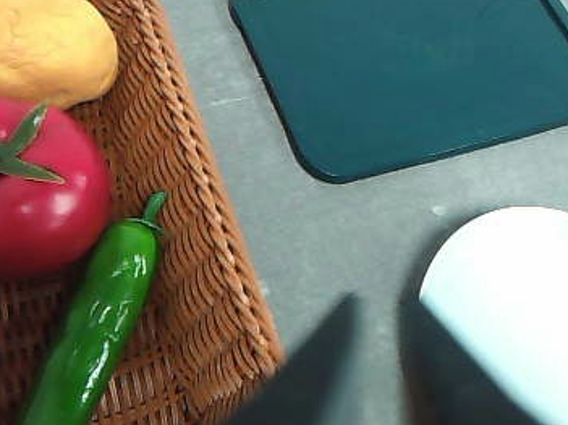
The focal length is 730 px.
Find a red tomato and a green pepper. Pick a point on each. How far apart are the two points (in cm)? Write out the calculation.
Red tomato: pixel (23, 225), depth ≈ 29.8 cm
Green pepper: pixel (105, 306), depth ≈ 32.1 cm
Gap in the image plane ≈ 4.5 cm
Depth gap = 32.1 − 29.8 = 2.3 cm
Straight-line distance = √(gap in the image plane² + depth gap²) = √(4.5² + 2.3²) = 5.1 cm
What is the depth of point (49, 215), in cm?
30.3
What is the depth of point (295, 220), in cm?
42.3
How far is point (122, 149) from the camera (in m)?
0.393
